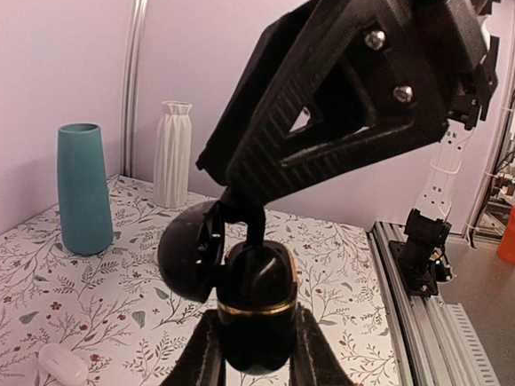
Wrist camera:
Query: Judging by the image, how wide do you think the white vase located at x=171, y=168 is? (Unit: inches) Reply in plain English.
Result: The span of the white vase located at x=171, y=168 from edge to edge is 3.0 inches.
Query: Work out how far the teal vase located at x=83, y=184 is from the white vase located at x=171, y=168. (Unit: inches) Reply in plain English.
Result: The vector from the teal vase located at x=83, y=184 to the white vase located at x=171, y=168 has a length of 9.9 inches.
